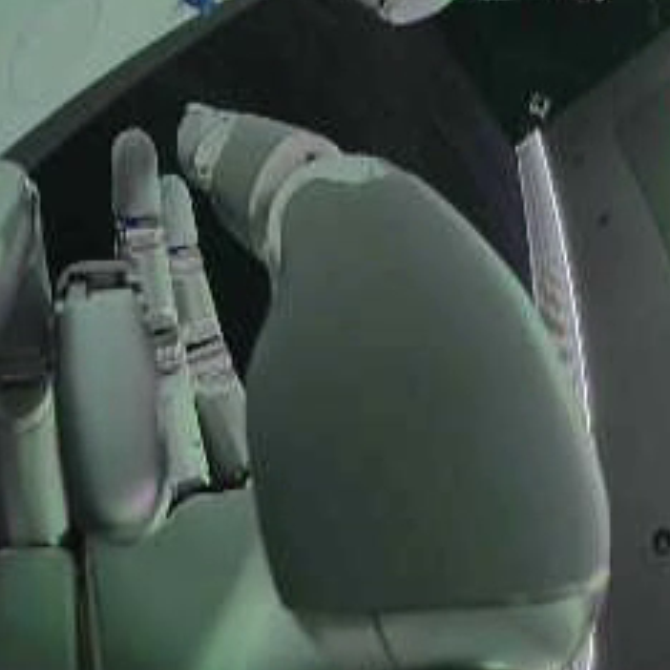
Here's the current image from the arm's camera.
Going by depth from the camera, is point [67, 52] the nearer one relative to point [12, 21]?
no

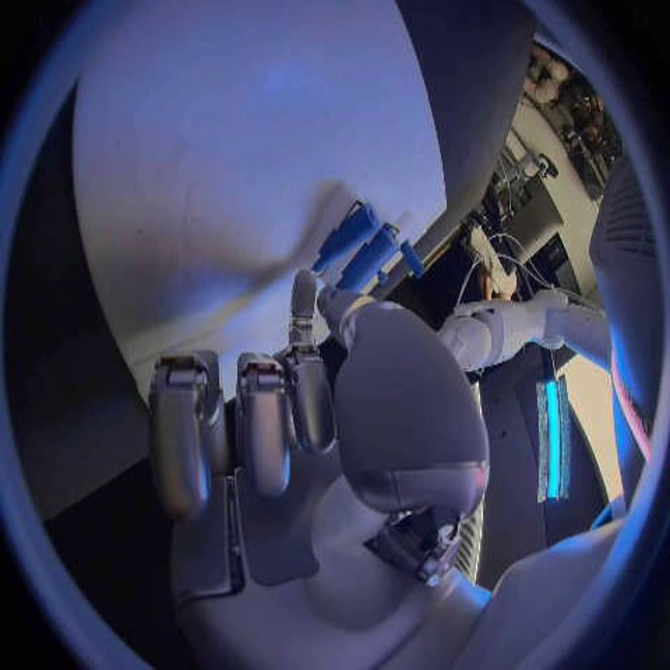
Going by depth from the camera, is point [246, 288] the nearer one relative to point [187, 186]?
no

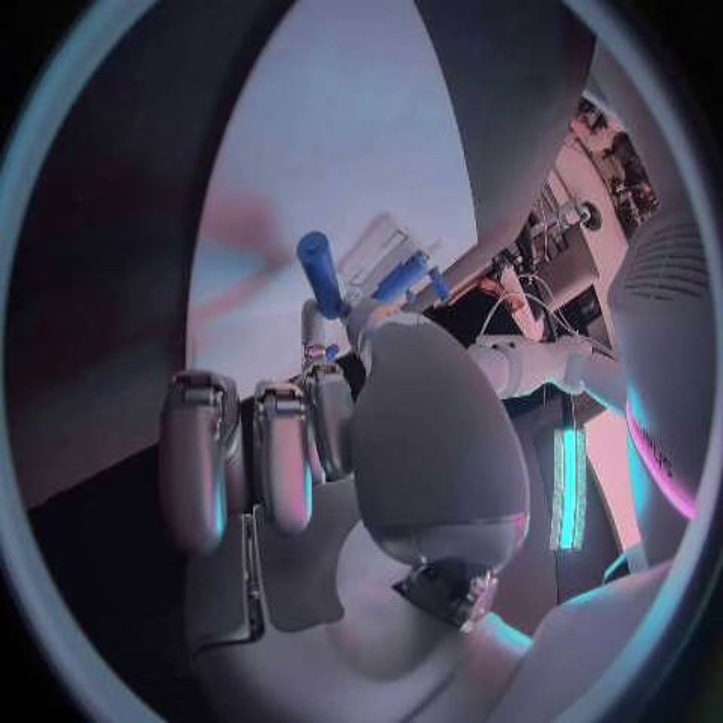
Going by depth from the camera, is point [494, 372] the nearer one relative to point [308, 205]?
no

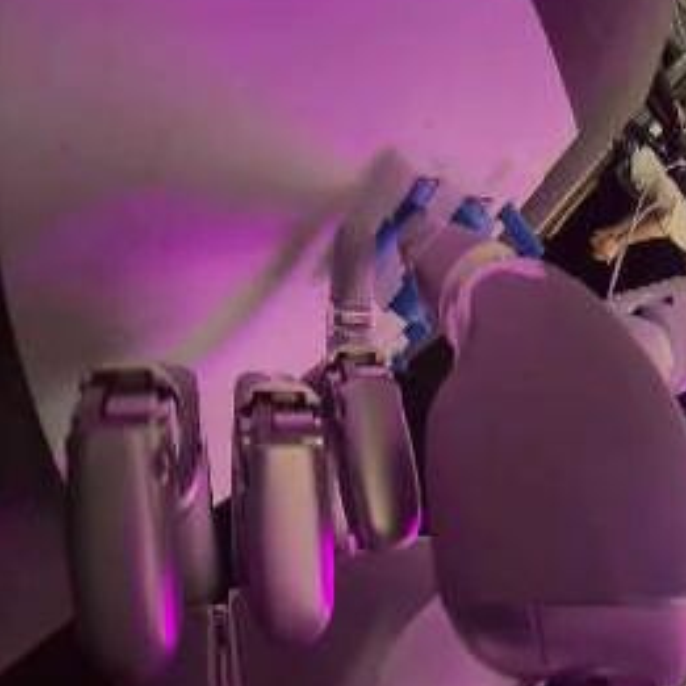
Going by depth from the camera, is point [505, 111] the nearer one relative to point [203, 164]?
no

